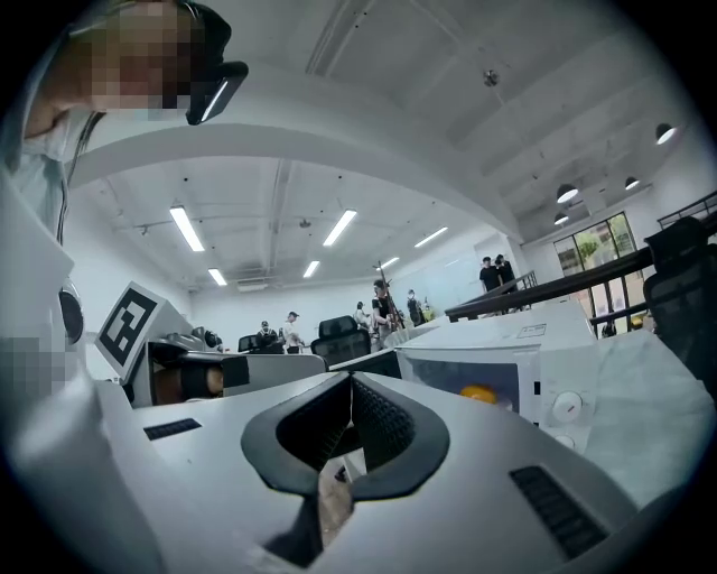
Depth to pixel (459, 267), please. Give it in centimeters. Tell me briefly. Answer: Along the camera's viewing axis, pixel (459, 267) is 443 cm out.
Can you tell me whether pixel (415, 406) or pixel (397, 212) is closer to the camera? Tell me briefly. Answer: Between pixel (397, 212) and pixel (415, 406), the nearer to the camera turns out to be pixel (415, 406).
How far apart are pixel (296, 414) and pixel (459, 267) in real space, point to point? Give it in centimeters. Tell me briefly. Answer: Measured point to point, pixel (296, 414) and pixel (459, 267) are 535 cm apart.
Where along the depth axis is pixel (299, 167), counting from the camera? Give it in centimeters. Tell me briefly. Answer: From the viewpoint of this photo, pixel (299, 167) is 229 cm away.
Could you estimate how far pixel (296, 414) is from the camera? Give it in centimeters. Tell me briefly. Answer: The distance between the lens and pixel (296, 414) is 6 cm.
